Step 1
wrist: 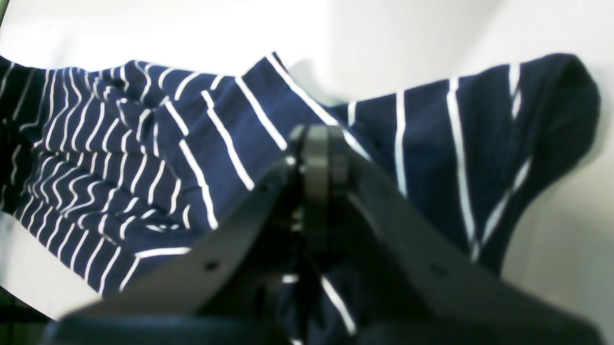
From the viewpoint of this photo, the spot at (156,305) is two inches away.
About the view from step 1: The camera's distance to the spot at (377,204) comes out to three inches.
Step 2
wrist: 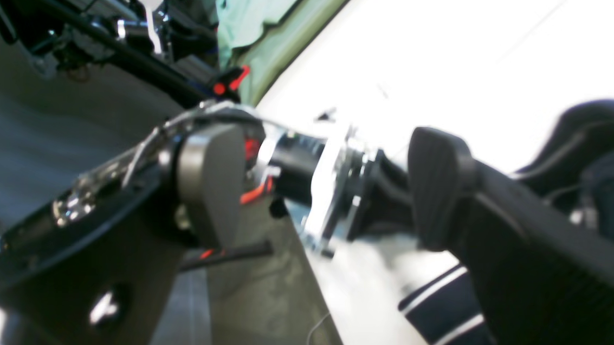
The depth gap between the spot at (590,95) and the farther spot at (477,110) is two inches.
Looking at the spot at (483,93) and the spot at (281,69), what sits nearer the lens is the spot at (483,93).
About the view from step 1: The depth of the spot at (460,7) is six inches.
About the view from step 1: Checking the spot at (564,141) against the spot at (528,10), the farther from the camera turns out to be the spot at (528,10).
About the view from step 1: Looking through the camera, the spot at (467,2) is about six inches away.
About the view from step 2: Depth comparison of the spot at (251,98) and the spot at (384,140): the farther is the spot at (251,98).
